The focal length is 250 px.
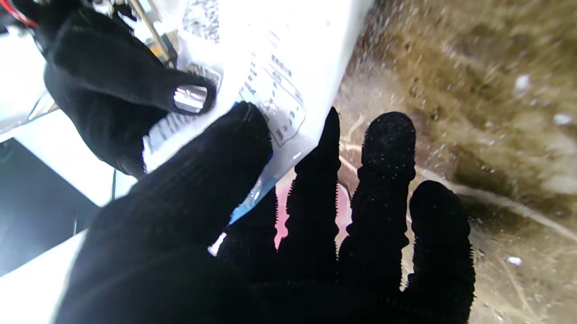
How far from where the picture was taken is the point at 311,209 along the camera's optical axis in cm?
11.1

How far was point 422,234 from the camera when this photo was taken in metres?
0.10

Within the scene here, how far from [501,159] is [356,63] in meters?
0.07

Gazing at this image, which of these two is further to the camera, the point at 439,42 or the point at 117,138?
the point at 117,138

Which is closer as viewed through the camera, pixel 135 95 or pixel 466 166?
pixel 466 166

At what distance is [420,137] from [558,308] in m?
0.08

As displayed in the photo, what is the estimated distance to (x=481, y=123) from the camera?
76 millimetres

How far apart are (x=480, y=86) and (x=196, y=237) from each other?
8.8 cm

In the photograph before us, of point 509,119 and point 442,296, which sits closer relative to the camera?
point 509,119

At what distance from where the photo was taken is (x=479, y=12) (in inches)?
2.41

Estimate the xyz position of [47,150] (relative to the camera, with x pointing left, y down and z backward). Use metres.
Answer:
(2.690, -0.174, -2.670)

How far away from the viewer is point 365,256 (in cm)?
9.4

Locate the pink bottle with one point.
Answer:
[281, 221]

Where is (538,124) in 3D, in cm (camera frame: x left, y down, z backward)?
(-6.4, -1.1, -6.3)

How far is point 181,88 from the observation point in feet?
0.41

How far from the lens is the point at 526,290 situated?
9.7cm

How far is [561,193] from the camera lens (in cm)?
6.6

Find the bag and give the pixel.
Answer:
(270, 68)
